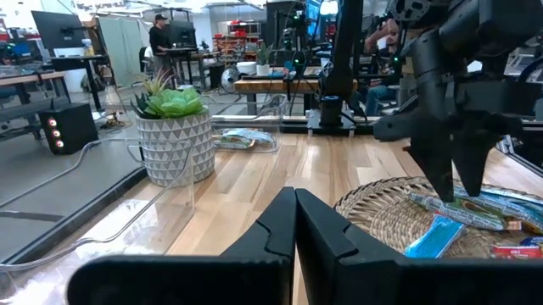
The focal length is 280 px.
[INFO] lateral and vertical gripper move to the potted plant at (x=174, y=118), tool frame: 0.180 m to the left, 0.045 m down
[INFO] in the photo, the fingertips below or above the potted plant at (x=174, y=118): below
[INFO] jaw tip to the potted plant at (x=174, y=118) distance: 0.410 m
